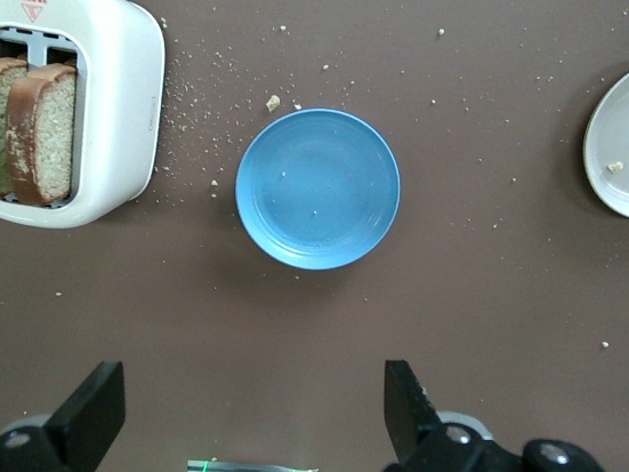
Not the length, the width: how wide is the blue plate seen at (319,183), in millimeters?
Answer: 195
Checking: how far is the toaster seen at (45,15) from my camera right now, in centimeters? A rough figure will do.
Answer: 36
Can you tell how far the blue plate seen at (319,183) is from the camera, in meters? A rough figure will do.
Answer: 0.55
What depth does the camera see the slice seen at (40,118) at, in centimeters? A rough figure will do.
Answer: 32
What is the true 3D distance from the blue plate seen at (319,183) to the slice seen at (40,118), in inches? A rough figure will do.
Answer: 13
